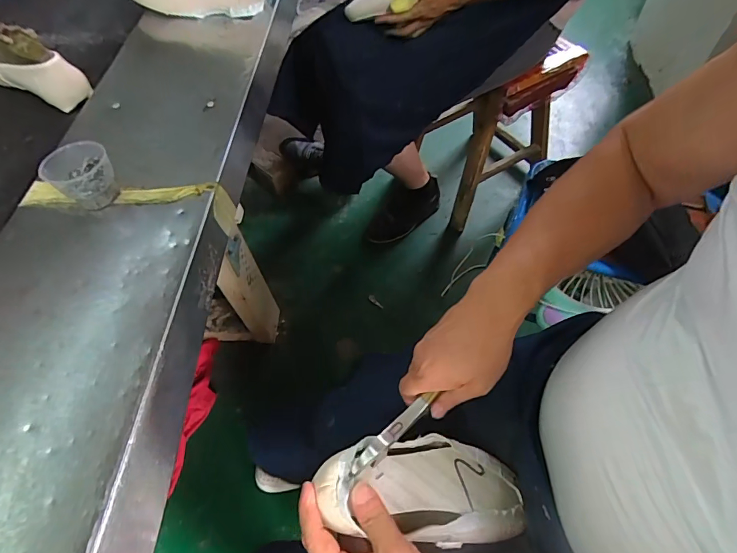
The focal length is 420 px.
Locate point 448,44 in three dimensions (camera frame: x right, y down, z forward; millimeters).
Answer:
(163, -472, 858)

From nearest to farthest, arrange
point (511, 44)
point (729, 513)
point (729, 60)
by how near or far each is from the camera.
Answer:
point (729, 513) < point (729, 60) < point (511, 44)

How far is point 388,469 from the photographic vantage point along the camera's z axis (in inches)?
15.08

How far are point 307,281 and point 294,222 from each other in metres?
0.23

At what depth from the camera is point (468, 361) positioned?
36.0 centimetres

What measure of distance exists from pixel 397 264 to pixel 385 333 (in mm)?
223

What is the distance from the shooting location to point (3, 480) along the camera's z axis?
321 millimetres

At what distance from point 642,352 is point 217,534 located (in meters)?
0.92

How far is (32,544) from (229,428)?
2.431 ft

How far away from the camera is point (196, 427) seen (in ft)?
3.30

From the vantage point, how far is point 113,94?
0.57 meters

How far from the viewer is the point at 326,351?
1.07 m

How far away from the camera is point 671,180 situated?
0.35m

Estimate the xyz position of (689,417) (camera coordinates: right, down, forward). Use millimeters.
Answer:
(202, 88, 265)

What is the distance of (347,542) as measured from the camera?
1.157 feet

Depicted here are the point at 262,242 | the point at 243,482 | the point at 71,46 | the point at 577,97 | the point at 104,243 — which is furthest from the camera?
the point at 577,97

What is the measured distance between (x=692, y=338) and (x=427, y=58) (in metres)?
0.78

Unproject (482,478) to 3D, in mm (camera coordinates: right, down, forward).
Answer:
(113, 201, 418)

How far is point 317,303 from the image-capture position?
118.2 centimetres

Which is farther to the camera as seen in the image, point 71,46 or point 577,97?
point 577,97

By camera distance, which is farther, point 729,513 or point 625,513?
point 625,513

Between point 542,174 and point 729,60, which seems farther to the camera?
point 542,174

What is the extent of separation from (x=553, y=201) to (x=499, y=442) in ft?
0.84
